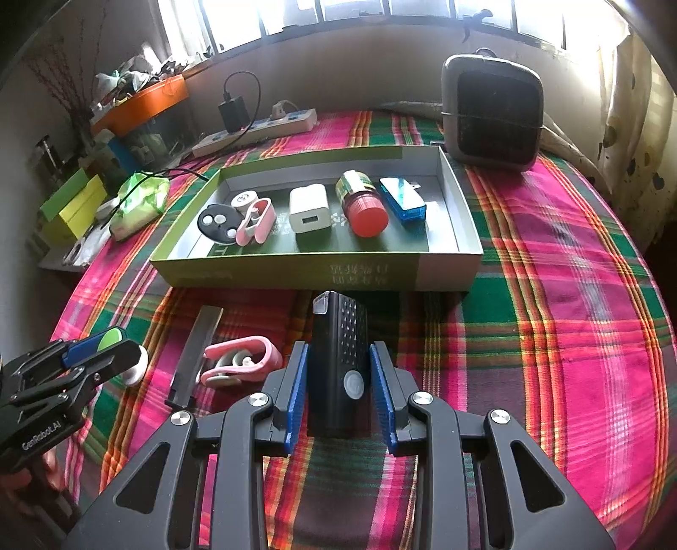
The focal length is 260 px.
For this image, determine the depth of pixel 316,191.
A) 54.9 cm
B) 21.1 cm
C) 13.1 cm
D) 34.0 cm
B)
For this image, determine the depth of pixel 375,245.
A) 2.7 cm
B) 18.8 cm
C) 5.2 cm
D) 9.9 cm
B)
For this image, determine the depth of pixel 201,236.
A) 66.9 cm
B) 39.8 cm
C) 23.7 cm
C)
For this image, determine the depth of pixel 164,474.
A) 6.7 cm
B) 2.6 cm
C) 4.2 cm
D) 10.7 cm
C)
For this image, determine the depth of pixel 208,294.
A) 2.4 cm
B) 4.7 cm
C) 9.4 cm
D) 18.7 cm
D)
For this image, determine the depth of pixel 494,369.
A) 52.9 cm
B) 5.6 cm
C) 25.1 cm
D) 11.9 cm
D)
